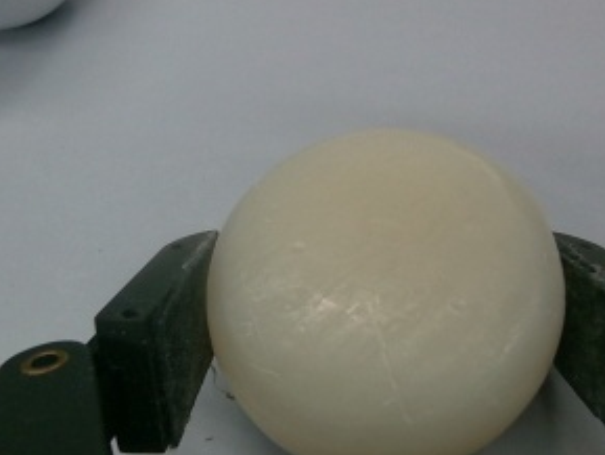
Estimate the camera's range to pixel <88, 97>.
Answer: 17.2 centimeters
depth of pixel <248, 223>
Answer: 8.4 centimeters
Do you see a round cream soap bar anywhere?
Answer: yes
